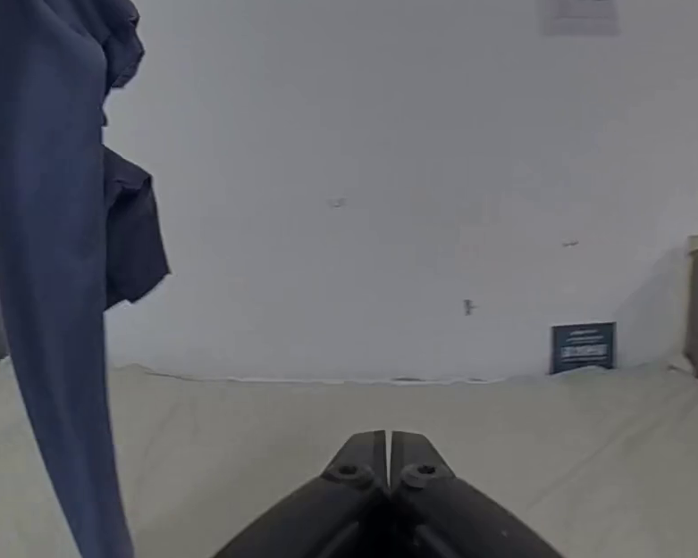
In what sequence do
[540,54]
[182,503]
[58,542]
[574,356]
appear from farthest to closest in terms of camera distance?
[574,356], [540,54], [182,503], [58,542]

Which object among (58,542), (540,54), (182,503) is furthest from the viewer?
(540,54)

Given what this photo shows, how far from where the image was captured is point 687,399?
868 millimetres

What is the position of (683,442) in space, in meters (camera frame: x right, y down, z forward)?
(0.557, 0.297, 0.716)

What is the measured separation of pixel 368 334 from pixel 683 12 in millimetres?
1251

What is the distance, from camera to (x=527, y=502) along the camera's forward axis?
2.189ft

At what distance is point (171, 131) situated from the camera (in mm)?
1386

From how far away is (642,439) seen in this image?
2.512 ft

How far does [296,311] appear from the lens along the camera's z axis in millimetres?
1379

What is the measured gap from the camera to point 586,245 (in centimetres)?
120.7

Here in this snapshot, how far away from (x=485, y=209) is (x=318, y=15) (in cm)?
69.4

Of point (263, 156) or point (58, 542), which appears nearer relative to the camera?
point (58, 542)

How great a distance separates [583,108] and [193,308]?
47.59 inches

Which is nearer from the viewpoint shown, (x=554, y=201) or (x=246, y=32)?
(x=554, y=201)

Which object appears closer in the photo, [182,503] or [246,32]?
[182,503]

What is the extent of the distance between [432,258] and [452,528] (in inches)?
48.51

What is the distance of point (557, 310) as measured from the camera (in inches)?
49.04

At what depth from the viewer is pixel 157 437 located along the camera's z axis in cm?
94.1

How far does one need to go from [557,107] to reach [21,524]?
4.646ft

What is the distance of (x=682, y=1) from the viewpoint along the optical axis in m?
1.040

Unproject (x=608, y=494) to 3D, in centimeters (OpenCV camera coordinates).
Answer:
(36.7, 32.6, 63.9)

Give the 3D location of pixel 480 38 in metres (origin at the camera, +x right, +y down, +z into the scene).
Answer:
(0.335, -0.619, 1.179)

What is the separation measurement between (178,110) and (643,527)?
145.7cm
